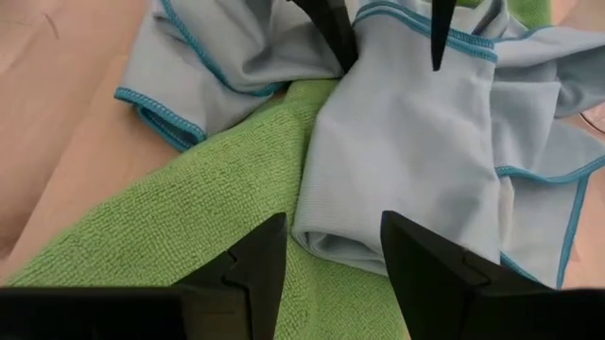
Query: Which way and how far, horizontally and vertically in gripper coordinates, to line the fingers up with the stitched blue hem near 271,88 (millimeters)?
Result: To line the gripper up with the stitched blue hem near 271,88 in its own frame, it should move 32 millimeters to the left and 37 millimeters up.
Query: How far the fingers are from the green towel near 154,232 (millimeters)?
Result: Around 78 millimeters to the green towel near 154,232.
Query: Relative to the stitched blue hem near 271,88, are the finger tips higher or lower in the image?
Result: In the image, the finger tips appear lower than the stitched blue hem near 271,88.
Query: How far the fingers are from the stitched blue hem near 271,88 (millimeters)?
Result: Around 120 millimeters to the stitched blue hem near 271,88.
